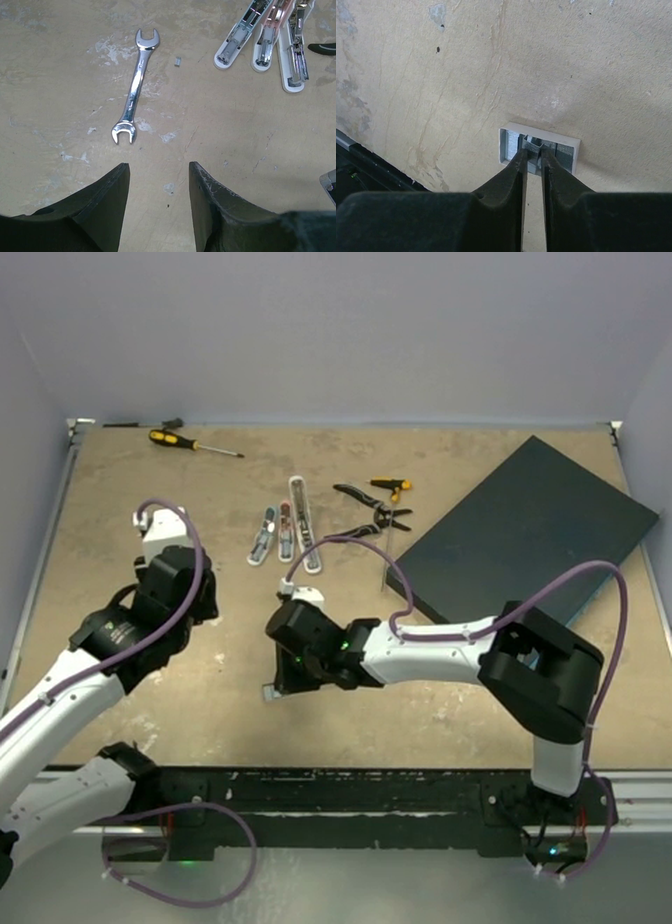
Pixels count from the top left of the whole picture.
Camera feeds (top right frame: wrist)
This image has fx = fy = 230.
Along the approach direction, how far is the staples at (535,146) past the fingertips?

8 mm.

